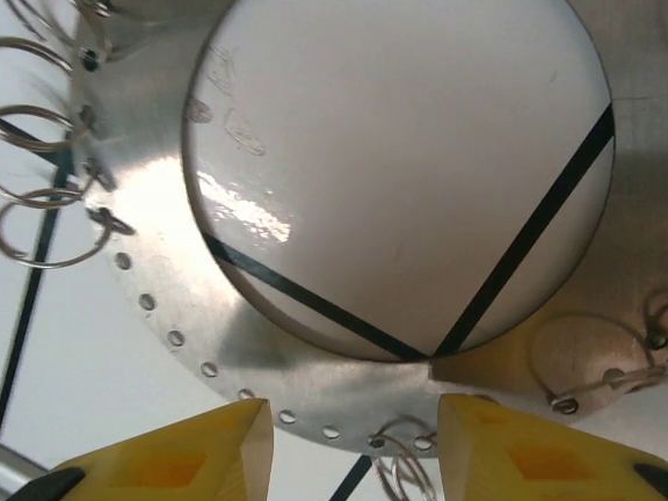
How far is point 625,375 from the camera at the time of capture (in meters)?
0.097

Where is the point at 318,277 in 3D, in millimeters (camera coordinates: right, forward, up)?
(-4, 106, -6)

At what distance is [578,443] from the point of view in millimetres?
68

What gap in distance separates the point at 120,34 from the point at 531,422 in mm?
109

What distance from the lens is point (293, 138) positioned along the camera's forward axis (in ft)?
0.317

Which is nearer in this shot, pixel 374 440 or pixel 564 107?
pixel 564 107

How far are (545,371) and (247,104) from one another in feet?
0.285

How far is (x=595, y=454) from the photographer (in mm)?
65

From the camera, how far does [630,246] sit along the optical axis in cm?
8.9

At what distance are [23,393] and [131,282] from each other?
5.8 cm

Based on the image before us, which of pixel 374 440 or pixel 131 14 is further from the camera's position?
pixel 374 440

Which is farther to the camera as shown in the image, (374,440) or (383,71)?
(374,440)

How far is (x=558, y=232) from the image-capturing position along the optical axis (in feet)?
0.301

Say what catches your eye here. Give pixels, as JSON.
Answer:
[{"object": "keyring", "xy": [106, 218]}]

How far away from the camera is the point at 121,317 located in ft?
0.396

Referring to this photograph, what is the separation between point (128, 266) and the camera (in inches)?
4.52

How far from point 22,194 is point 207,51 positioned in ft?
0.201

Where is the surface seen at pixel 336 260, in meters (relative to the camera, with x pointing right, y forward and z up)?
(0.001, 0.103, -0.002)
